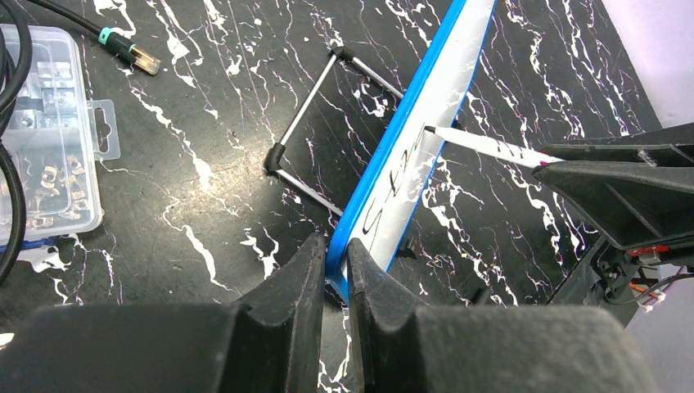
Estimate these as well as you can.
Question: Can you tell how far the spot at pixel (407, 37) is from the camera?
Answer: Roughly 40.7 cm.

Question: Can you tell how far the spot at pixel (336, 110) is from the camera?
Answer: Roughly 35.5 cm.

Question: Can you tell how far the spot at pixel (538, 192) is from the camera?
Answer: Roughly 46.8 cm.

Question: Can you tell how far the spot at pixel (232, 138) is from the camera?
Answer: Roughly 30.8 cm.

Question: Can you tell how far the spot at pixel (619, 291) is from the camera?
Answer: Roughly 50.2 cm.

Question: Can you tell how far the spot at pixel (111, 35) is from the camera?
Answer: Roughly 26.7 cm.

